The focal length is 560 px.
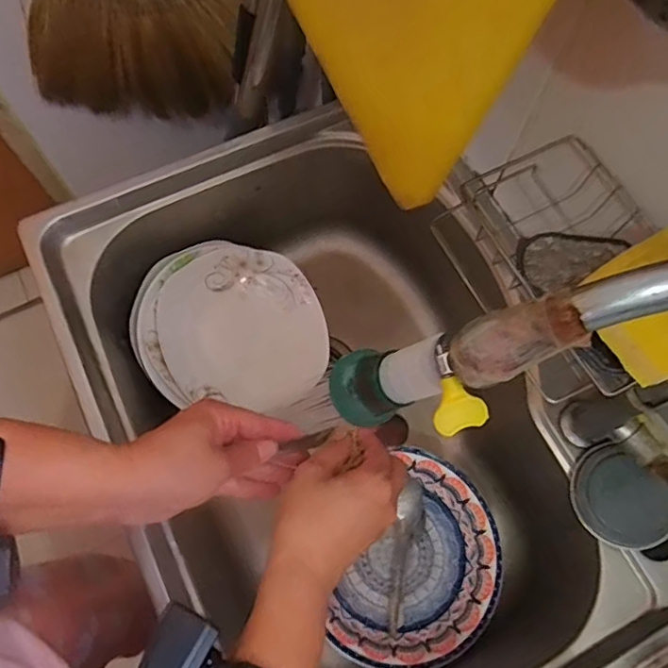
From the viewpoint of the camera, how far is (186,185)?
0.570 m

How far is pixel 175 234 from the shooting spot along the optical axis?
1.981ft

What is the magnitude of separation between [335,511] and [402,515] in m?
0.277

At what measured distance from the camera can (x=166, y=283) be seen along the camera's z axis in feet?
1.952

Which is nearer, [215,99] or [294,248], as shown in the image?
[294,248]

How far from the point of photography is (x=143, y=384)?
58.0 cm

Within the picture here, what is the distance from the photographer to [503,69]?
26.3 cm

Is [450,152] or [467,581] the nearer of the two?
[450,152]

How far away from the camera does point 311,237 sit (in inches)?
28.47

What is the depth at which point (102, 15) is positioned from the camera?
31.60 inches

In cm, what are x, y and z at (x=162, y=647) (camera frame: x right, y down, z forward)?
(-9.2, 16.8, 29.9)

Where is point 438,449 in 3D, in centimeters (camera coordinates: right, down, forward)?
(12.5, 13.8, 66.8)

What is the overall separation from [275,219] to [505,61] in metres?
0.428

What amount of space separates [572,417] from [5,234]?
45.60 inches

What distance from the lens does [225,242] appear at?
2.091ft

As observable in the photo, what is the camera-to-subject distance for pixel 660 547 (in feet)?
1.490

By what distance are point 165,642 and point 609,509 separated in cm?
35.4

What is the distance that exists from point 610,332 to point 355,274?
1.465 feet

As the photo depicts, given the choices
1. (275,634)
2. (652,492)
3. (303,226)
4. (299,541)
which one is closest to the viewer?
(275,634)

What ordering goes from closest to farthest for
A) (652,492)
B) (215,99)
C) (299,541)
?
(299,541) < (652,492) < (215,99)

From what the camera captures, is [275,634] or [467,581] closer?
[275,634]

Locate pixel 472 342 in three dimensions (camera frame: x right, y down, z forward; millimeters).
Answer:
(58, 3, 232)

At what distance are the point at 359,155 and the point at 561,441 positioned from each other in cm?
37.1
